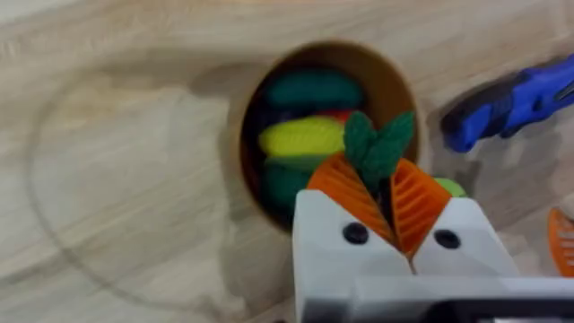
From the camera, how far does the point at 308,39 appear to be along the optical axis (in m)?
0.34

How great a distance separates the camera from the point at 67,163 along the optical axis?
29.0cm

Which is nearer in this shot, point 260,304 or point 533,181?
point 260,304

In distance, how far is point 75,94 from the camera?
29.2 centimetres

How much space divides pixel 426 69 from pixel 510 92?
0.09 meters

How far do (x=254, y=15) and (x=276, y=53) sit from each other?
4.3 cm

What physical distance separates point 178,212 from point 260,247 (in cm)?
8.7

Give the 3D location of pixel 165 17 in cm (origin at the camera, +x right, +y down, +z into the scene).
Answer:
(-11.3, -14.0, 31.1)

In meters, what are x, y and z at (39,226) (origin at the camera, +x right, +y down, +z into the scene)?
(-0.213, 0.054, 0.284)

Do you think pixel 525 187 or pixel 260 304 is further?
pixel 525 187

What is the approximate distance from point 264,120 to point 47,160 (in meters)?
0.19

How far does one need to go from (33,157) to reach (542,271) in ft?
1.83

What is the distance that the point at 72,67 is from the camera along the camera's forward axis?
0.29m

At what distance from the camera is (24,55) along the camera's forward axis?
28.4 centimetres

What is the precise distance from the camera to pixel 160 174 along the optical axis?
30.6 centimetres

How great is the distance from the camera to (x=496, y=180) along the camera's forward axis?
15.27 inches

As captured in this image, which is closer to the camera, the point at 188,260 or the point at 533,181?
the point at 188,260

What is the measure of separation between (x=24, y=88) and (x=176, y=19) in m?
0.14

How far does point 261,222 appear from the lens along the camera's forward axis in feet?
1.07

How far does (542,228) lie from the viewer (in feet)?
1.30

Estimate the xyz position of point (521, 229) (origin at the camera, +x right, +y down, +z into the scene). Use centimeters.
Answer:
(28.5, 7.7, 39.2)
